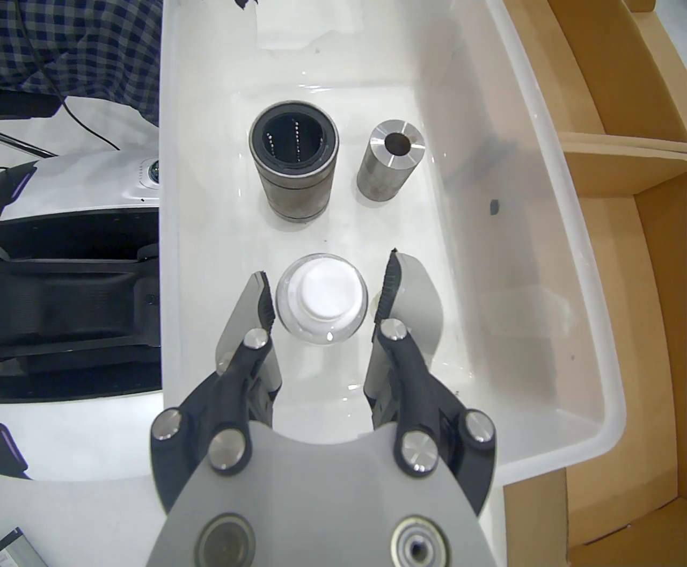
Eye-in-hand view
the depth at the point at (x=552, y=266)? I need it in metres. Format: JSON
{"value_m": 0.127}

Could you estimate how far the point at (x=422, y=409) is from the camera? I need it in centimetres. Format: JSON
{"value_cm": 6.6}

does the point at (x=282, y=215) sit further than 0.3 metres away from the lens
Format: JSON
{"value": false}

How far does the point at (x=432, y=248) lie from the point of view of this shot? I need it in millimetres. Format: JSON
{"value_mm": 214}

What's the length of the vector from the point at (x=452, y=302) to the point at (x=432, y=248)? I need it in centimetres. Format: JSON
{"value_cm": 4.8}

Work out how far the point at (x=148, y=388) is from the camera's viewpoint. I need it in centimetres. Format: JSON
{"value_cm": 40.8}

